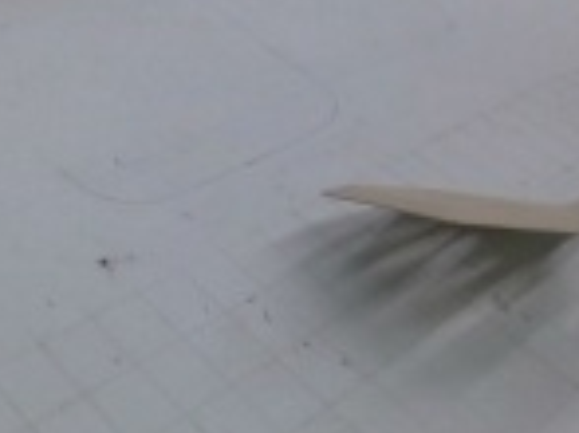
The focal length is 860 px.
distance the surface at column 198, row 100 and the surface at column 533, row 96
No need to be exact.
Straight line: 0.18 meters.
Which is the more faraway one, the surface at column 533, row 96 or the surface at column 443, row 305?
Probably the surface at column 533, row 96.
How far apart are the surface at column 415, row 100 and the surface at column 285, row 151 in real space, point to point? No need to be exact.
~0.09 meters
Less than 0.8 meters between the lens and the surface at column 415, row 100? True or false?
True
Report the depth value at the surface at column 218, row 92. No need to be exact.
Roughly 0.39 meters.
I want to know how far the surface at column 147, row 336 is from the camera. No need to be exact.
0.27 meters, roughly.
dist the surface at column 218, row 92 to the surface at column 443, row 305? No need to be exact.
I get 0.15 meters.
